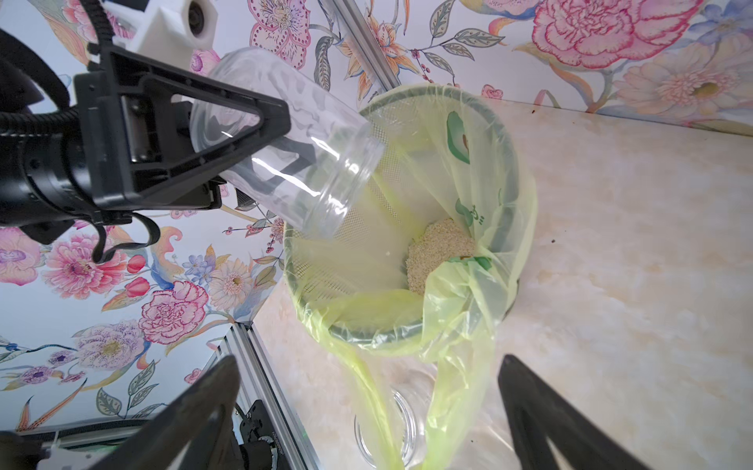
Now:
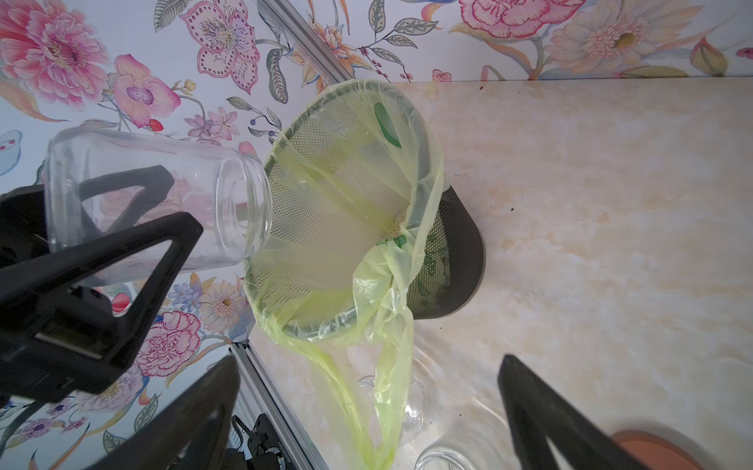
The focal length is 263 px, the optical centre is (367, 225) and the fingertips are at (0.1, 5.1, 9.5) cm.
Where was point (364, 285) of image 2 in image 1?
[436, 303]
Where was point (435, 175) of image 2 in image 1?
[530, 202]
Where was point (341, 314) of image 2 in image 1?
[401, 326]
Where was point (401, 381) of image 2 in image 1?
[464, 411]
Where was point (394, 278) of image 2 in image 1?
[474, 302]
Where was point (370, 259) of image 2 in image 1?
[442, 275]
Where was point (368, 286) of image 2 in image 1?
[440, 304]
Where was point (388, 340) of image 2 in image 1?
[451, 364]
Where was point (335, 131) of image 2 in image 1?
[393, 131]
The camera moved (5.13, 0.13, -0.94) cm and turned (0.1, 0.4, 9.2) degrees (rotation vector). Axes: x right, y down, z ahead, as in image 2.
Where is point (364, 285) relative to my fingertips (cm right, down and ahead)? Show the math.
Same point in image 1: (436, 303)
Lens distortion: small
Corrected for the turn = (436, 303) rotated by (-0.1, -0.4, -9.2) degrees = (446, 291)
Disparity in x = 446 - 364 = 82 px
Pixels from centre = 446 - 367 = 79 px
Depth = (focal length * move right - pixels from centre * move ahead) / disparity = (263 * 5.13 - 79 * (-0.94)) / 82 = (1349.19 - (-74.26)) / 82 = 1423.45 / 82 = 17.4 cm
Right of the camera ~ -0.3 cm
Down from the camera ~ 3.7 cm
From the fingertips = (right, down, depth) - fingertips = (-0.3, 3.7, 17.4) - (0.1, 5.1, 9.5) = (-0.4, -1.4, 7.9) cm
Between the fingers? no
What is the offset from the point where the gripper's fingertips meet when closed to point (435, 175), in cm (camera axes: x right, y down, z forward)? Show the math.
Same point in image 1: (530, 202)
Lens distortion: small
Corrected for the turn = (530, 202) rotated by (-0.1, -0.4, -9.2) degrees = (522, 177)
Disparity in x = 522 - 435 = 87 px
Pixels from centre = 522 - 367 = 155 px
Depth = (focal length * move right - pixels from centre * move ahead) / disparity = (263 * 5.13 - 155 * (-0.94)) / 87 = (1349.19 - (-145.7)) / 87 = 1494.89 / 87 = 17.2 cm
Right of the camera ~ 4.4 cm
Down from the camera ~ -3.1 cm
From the fingertips = (right, down, depth) - fingertips = (4.4, -3.1, 17.2) - (0.1, 5.1, 9.5) = (4.3, -8.2, 7.7) cm
Between the fingers? no
